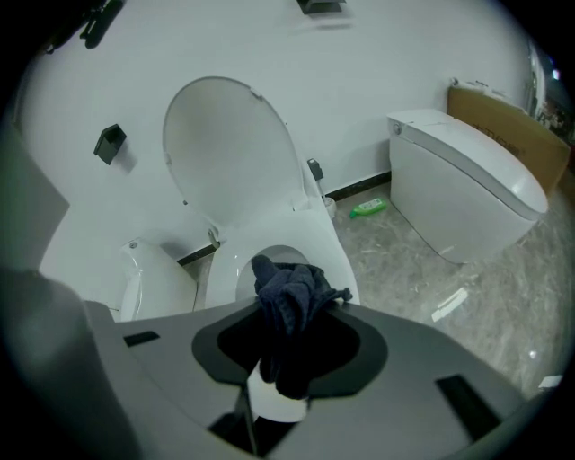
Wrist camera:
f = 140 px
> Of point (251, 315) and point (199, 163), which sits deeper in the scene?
Out of point (251, 315) and point (199, 163), the one further from the camera is point (199, 163).
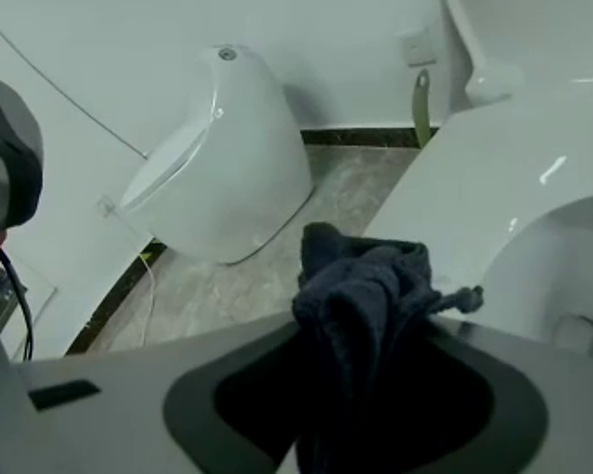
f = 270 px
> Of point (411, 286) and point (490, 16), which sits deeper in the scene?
Out of point (411, 286) and point (490, 16), the one further from the camera is point (490, 16).
